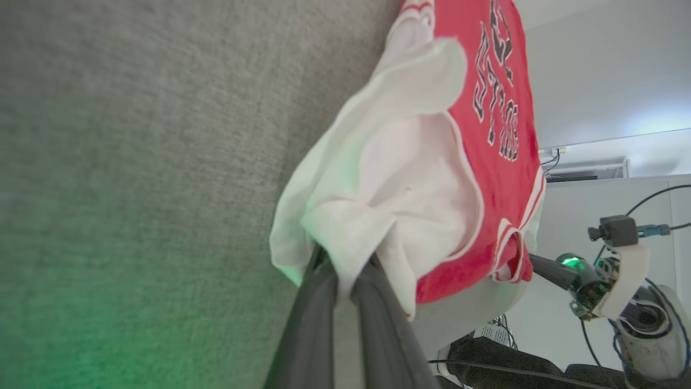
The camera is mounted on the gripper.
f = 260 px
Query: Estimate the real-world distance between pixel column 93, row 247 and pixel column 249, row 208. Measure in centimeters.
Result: Close to 3.8 cm.
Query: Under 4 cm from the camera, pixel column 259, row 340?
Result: No.
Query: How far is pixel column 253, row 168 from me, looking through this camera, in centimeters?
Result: About 8.2 cm.
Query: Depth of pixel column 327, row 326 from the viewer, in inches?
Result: Estimated at 2.5 in.
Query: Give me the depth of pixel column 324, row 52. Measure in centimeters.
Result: Somewhere near 9.4 cm.
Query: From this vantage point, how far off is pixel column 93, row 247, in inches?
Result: Maybe 2.3 in.
